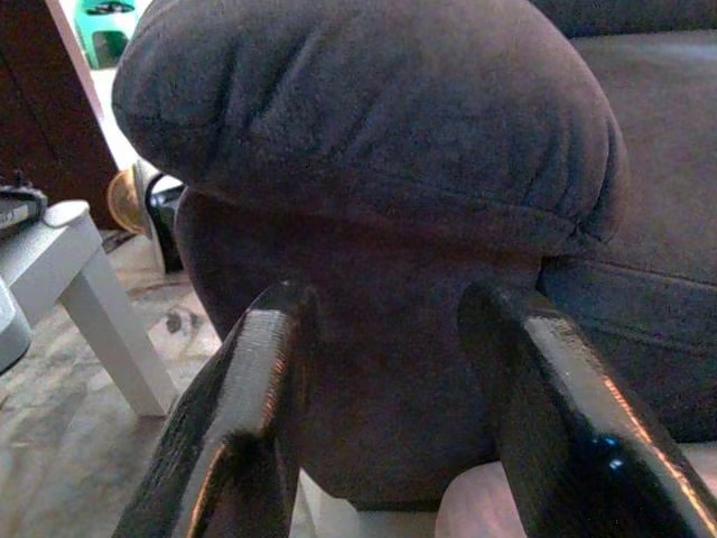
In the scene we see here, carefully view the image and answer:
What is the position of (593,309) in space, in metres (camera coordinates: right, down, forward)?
(0.144, 0.026, 0.278)

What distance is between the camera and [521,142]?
0.614ft

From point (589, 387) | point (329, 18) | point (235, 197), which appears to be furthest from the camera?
point (235, 197)

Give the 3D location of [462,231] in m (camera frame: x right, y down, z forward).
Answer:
(0.047, -0.017, 0.211)

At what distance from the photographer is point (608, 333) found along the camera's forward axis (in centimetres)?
28.0

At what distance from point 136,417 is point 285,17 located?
28.25 inches

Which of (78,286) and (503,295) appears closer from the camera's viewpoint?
(503,295)

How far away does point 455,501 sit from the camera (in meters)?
0.29

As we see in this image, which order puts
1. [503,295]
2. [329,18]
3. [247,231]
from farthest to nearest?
1. [247,231]
2. [329,18]
3. [503,295]

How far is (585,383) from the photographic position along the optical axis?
0.06 meters

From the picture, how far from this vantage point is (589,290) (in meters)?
0.28

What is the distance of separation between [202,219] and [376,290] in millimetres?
111

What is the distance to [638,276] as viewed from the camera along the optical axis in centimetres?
27.2

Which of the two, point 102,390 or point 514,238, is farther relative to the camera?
point 102,390

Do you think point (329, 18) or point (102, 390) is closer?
point (329, 18)

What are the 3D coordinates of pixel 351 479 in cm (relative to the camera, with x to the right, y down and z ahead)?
(-1.0, 20.8, 44.3)

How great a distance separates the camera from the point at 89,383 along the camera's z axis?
766 mm

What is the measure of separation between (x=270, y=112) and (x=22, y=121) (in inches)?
39.74

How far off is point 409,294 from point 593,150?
129 mm

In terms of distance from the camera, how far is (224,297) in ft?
0.97

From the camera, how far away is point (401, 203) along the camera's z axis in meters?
0.20

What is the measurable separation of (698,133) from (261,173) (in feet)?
1.07

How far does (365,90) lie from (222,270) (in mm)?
153
